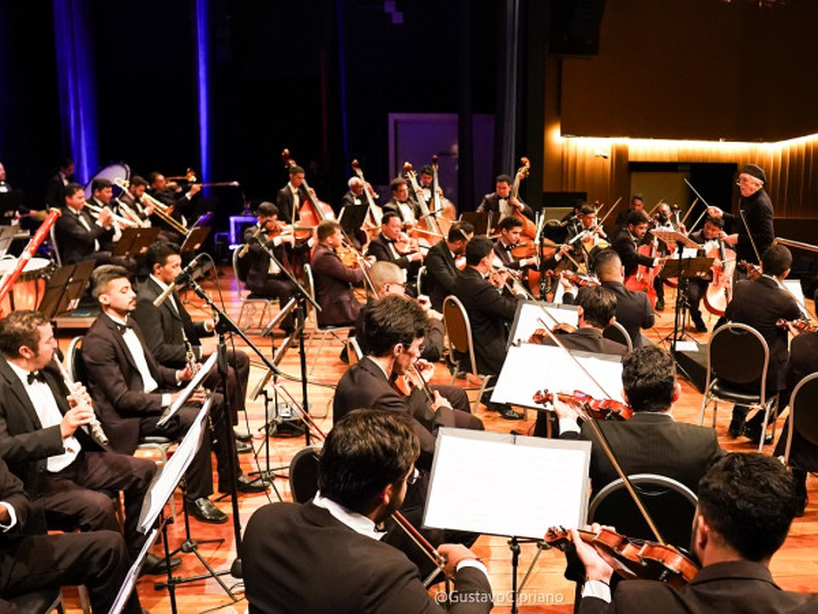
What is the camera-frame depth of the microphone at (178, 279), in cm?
381.1
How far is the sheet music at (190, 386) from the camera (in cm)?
319.2
